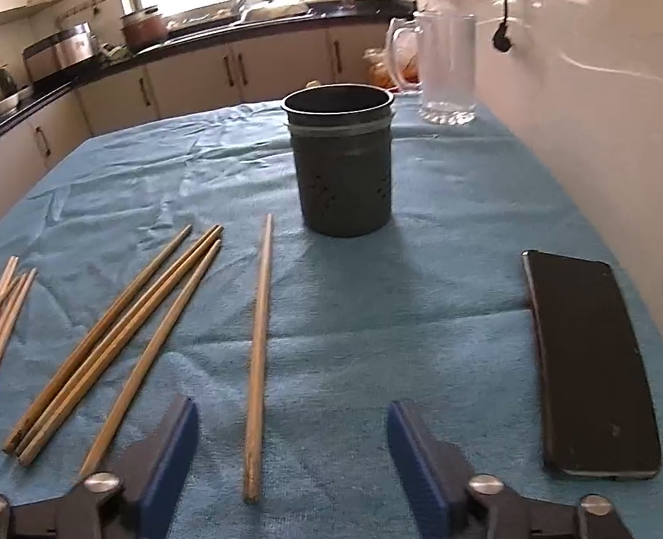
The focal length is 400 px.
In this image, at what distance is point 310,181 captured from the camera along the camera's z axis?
0.29 metres

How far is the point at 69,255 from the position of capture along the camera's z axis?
12.79 inches

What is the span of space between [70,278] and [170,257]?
0.10 metres

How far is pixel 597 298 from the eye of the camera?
223 mm

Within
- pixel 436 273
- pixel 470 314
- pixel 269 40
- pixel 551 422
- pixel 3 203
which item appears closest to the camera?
pixel 551 422

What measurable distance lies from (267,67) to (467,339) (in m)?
1.46

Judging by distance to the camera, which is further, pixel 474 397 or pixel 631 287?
pixel 631 287

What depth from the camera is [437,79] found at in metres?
0.47

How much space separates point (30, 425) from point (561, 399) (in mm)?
307

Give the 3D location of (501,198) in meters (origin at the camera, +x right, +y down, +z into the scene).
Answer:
(0.157, -0.067, 0.341)

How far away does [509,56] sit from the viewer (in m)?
0.63

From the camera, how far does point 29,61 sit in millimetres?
1204

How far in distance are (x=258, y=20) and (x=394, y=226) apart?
150.8 centimetres

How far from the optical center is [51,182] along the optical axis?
19.28 inches

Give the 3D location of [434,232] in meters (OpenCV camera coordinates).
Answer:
(0.081, -0.029, 0.304)

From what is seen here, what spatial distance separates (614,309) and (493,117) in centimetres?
38.6

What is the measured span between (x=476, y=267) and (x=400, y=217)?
81 mm

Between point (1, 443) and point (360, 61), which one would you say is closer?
point (1, 443)

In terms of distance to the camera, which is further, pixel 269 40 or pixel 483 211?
pixel 269 40

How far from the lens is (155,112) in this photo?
1.47 m

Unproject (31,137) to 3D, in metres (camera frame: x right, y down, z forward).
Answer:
(-1.078, -0.519, 1.098)

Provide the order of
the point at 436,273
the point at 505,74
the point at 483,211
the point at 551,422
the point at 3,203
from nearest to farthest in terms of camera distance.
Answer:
the point at 551,422
the point at 436,273
the point at 483,211
the point at 505,74
the point at 3,203

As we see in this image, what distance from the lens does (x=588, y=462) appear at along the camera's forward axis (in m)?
0.14
